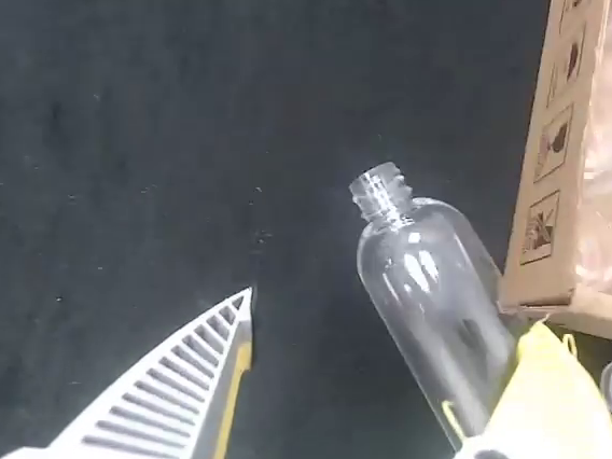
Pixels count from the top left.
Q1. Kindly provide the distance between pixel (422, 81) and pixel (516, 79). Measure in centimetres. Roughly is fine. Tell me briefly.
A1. The real-world distance between pixel (422, 81) and pixel (516, 79) is approximately 4 cm.

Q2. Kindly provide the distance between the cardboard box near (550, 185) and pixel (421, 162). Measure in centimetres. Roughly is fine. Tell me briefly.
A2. The real-world distance between the cardboard box near (550, 185) and pixel (421, 162) is approximately 5 cm.

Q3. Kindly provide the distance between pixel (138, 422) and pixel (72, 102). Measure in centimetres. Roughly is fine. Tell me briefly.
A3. The real-world distance between pixel (138, 422) and pixel (72, 102) is approximately 16 cm.

